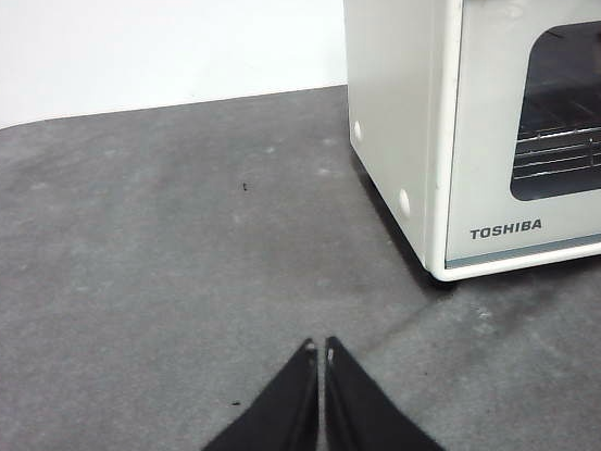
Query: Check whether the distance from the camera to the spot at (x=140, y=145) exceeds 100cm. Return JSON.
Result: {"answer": false}
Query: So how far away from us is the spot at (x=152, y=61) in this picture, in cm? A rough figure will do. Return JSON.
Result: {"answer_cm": 65}
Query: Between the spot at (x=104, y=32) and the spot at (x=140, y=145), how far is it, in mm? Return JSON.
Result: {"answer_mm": 167}
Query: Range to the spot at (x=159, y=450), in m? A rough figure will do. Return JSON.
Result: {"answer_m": 0.23}
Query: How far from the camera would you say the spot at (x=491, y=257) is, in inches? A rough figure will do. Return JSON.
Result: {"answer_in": 11}
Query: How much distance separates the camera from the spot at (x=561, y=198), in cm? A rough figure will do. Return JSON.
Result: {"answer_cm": 26}
